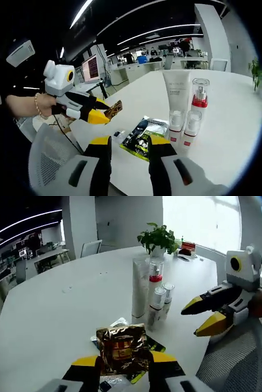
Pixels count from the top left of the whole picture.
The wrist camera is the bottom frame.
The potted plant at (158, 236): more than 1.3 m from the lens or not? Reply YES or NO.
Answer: NO
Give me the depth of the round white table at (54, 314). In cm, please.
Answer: Roughly 33.2 cm.
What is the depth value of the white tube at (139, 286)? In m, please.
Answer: I'd estimate 0.239 m.
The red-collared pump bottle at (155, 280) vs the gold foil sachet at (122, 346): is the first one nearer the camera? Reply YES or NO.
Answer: NO
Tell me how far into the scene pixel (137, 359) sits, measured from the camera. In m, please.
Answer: Its depth is about 0.105 m.
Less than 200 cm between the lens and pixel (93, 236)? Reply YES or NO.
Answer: NO
